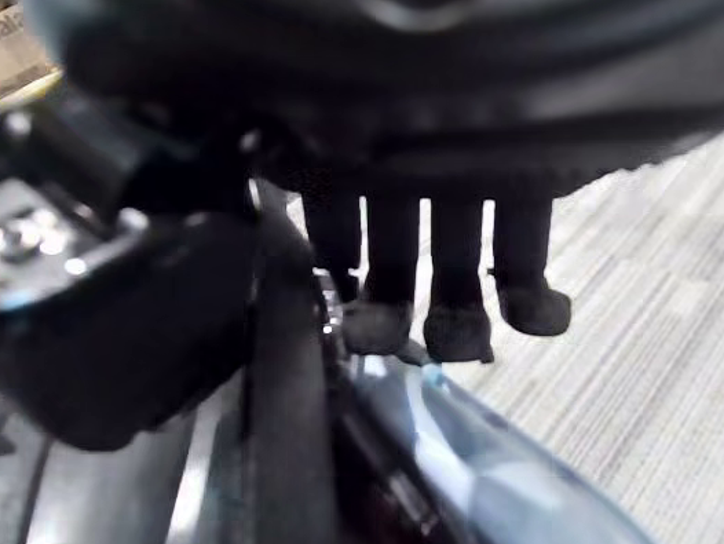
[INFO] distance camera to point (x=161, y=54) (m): 0.051
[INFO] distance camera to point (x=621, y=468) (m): 0.517
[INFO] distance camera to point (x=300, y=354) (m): 0.071
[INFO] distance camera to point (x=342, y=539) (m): 0.073
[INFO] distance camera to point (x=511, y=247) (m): 0.107
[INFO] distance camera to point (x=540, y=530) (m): 0.086
